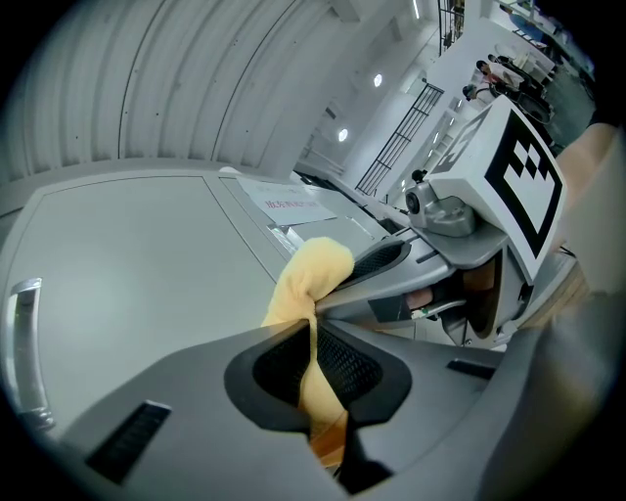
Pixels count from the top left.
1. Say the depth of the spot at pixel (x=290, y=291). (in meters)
0.11 metres
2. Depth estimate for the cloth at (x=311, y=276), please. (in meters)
0.11 metres
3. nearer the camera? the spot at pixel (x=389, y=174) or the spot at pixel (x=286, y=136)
the spot at pixel (x=286, y=136)
